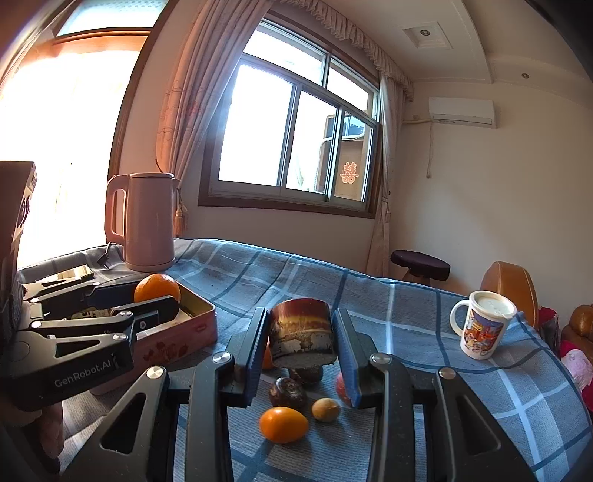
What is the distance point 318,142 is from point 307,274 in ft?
5.314

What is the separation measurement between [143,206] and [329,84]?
2008 mm

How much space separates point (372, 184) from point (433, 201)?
0.709 m

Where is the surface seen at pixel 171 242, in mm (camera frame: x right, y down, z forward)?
(-314, -31, 496)

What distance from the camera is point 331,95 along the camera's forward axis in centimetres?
157.8

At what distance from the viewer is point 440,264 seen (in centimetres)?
176.9

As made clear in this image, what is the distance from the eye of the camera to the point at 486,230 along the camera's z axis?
167.7 cm

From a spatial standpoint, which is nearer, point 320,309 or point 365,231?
point 320,309

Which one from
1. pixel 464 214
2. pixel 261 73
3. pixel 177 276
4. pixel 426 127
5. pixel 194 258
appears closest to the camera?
pixel 177 276

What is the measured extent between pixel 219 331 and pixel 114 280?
0.886 feet

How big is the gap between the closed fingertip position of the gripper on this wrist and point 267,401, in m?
0.135

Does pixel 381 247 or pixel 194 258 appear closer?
pixel 194 258

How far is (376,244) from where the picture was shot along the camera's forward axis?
2.364 m

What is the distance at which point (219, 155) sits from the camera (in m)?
1.186

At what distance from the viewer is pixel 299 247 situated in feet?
5.791

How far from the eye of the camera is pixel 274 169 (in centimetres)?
155.1

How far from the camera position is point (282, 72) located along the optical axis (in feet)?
4.104

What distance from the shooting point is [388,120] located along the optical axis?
75.04 inches

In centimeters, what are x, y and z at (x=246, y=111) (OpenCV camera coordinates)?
(-34.8, -94.5, 125.5)

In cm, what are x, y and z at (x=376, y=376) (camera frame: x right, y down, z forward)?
(2.8, 4.4, 7.0)

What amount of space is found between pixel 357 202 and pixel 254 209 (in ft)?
3.968

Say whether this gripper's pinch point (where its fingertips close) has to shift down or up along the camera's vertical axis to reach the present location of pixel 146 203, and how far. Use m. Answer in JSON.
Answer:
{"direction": "up", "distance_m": 0.152}

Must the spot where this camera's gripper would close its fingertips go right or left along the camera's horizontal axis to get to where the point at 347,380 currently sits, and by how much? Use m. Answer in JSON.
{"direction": "right", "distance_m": 0.018}

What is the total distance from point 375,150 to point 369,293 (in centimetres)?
219.0

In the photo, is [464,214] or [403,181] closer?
[464,214]

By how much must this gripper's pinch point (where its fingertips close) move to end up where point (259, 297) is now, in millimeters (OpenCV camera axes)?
(-74, 40, 276)

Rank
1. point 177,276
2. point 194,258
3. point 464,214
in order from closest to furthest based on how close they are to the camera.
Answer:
point 177,276 → point 194,258 → point 464,214
